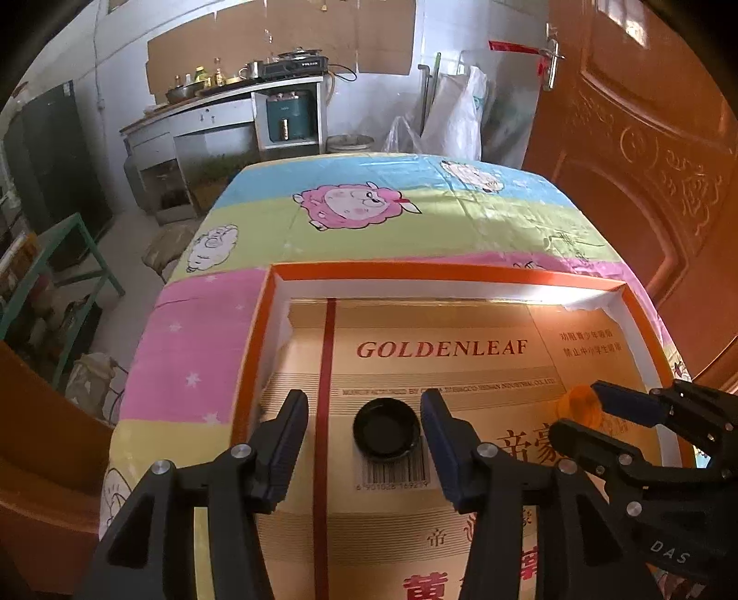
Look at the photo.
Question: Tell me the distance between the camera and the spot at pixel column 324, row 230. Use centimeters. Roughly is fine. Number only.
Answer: 25

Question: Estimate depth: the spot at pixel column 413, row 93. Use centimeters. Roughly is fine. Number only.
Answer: 133

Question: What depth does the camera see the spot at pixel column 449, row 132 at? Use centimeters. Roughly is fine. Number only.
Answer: 100

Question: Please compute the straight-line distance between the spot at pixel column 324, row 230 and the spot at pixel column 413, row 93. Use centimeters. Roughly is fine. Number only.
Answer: 177

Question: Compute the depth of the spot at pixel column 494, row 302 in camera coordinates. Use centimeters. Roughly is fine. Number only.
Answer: 19

